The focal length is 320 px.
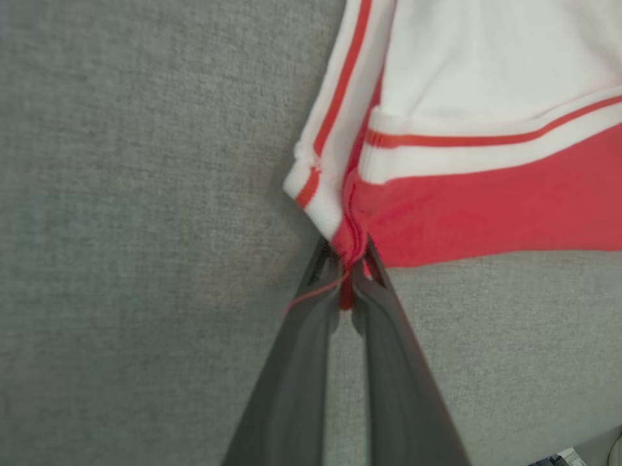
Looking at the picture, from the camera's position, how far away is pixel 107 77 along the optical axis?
3.05 inches

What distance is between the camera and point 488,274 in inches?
4.98

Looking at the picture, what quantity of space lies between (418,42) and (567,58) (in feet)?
0.250

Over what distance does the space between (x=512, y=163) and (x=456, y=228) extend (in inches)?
1.31

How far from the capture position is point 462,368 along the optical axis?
131mm

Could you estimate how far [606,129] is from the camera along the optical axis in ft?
0.420

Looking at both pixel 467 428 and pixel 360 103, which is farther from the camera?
pixel 467 428

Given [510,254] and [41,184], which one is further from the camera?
[510,254]

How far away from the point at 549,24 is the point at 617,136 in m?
0.064

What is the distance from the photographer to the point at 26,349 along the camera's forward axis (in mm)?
80

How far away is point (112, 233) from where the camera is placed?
8.2 centimetres

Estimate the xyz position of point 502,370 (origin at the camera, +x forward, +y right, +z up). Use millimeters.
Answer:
(140, 88, -64)

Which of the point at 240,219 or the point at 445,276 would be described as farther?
the point at 445,276

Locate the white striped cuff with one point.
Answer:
(322, 188)

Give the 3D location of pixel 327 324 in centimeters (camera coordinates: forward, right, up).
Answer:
(7.3, 0.4, -2.1)

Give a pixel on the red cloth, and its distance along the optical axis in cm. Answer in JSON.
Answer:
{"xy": [534, 207], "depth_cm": 12.7}

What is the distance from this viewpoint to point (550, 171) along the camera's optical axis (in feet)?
0.407

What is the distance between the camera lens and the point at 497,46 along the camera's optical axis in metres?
0.107

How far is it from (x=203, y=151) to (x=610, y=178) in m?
0.181
